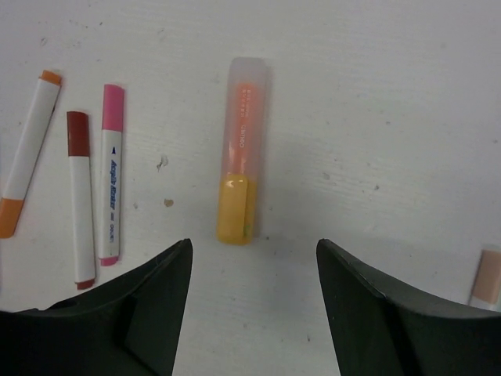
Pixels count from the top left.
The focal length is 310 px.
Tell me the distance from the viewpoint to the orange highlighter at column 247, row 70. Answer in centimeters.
Approximately 19.5 centimeters.
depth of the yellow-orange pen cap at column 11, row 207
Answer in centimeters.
The camera is 21.5 centimeters from the yellow-orange pen cap at column 11, row 207.
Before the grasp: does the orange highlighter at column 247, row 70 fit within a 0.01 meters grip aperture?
no
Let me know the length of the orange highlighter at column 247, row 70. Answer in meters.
That's around 0.118 meters.
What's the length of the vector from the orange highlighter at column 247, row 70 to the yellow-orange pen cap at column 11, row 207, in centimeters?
Best guess: 19.0 centimeters.
